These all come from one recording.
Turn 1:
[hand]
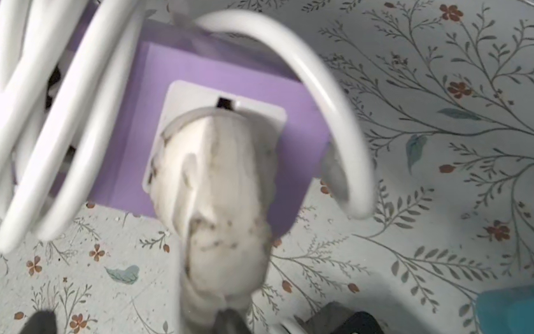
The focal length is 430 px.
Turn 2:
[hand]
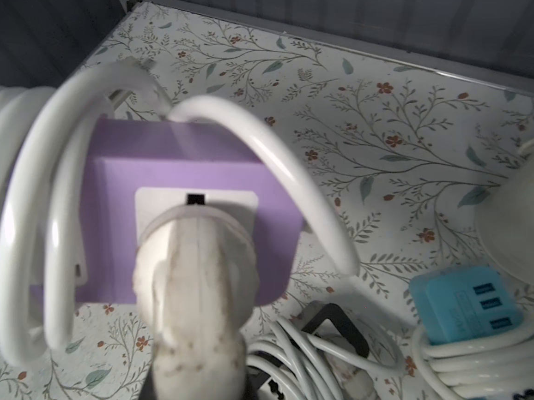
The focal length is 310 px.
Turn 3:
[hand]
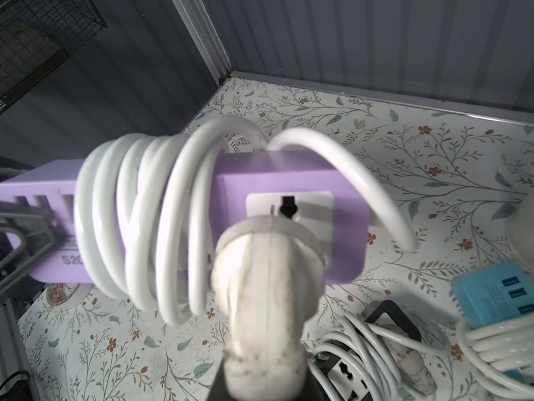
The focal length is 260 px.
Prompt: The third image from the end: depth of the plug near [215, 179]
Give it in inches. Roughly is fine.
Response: 4 inches from the camera.

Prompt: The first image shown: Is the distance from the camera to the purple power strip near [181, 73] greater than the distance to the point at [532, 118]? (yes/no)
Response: No.

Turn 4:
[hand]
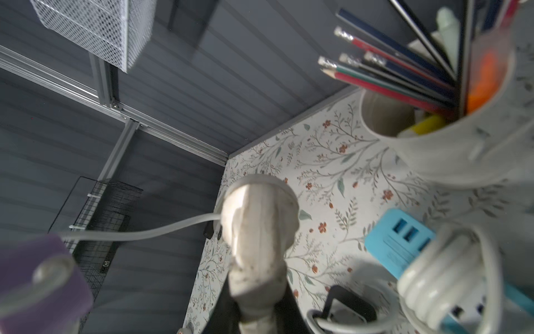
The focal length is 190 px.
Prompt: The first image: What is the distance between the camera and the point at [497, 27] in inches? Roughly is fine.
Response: 17 inches or so.

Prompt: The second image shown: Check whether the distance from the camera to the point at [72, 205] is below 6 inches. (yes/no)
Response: Yes.

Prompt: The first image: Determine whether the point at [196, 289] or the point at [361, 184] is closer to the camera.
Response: It's the point at [196, 289].

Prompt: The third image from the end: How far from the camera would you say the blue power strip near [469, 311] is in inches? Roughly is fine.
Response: Maybe 10 inches.

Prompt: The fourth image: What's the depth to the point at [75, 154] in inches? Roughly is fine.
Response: Somewhere near 23 inches.

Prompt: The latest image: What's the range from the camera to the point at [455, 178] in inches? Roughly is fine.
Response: Close to 7 inches.

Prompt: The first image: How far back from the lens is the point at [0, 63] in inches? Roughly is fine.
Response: 3 inches from the camera.

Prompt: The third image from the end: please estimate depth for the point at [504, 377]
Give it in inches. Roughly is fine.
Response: Depth: 9 inches.

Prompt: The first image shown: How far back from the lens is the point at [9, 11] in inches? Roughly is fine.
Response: Maybe 3 inches.

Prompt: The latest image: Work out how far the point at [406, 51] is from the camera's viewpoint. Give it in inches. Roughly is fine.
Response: I'd estimate 6 inches.

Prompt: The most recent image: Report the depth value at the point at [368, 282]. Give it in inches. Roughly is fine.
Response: Estimated at 9 inches.

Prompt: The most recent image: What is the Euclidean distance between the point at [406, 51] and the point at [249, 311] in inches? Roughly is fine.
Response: About 8 inches, straight-line.

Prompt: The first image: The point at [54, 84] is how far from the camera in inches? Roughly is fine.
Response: About 4 inches from the camera.

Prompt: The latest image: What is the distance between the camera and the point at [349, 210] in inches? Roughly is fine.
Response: 11 inches.

